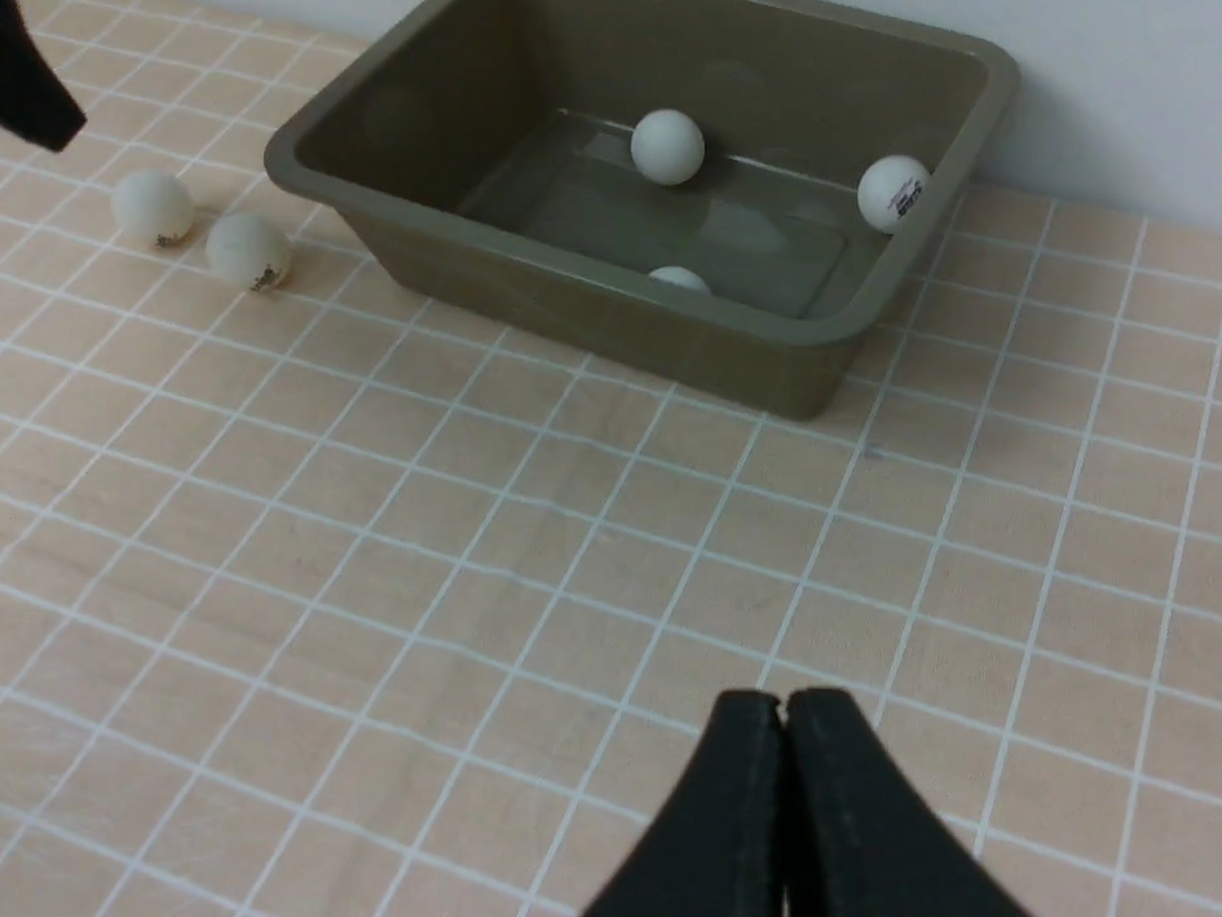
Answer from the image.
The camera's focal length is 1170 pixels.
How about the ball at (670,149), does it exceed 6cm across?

nope

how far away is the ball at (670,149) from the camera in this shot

The camera is 63.2cm from the ball at (670,149).

